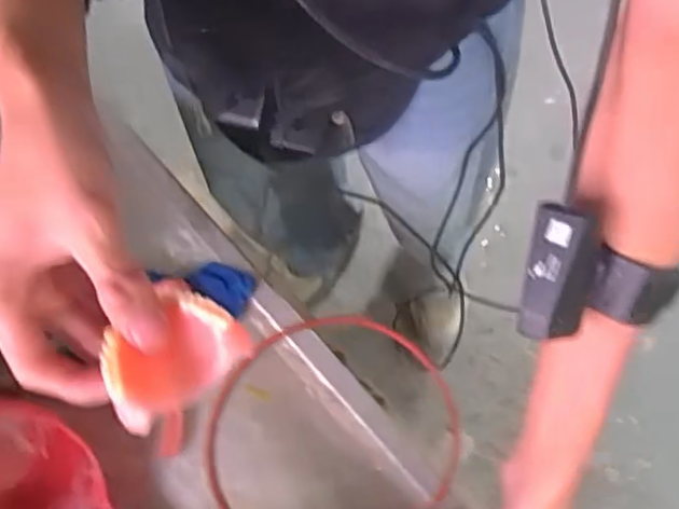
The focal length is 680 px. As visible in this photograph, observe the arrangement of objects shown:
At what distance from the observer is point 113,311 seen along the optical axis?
29.1 cm

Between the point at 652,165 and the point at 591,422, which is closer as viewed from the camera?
the point at 652,165

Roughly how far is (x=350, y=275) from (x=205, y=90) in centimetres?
82.9

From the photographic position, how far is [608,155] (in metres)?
0.348

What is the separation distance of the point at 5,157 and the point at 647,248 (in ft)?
1.033

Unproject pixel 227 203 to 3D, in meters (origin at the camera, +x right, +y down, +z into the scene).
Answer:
(-0.151, -0.069, 0.920)

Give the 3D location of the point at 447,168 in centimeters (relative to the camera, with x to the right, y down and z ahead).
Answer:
(10.8, -8.5, 67.5)

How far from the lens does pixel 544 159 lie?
143.6 cm

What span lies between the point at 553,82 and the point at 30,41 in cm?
127.8

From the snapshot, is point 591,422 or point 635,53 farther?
point 591,422

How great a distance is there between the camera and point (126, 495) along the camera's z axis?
594 millimetres

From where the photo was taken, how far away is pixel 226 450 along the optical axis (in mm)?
591

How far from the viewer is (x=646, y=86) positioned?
0.330 m

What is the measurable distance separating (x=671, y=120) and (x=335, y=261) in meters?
1.004

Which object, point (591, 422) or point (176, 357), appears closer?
point (176, 357)

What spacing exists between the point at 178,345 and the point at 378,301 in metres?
1.063

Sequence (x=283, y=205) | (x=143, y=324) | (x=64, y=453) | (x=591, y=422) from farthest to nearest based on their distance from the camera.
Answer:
(x=283, y=205)
(x=64, y=453)
(x=591, y=422)
(x=143, y=324)

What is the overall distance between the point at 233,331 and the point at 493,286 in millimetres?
1175

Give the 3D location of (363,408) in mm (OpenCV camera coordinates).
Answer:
(21, 133, 590)

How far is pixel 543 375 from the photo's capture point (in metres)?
0.410

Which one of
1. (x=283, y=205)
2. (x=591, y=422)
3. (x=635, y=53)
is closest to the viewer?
(x=635, y=53)

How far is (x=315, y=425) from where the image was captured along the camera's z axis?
59.5cm

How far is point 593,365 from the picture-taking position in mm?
385
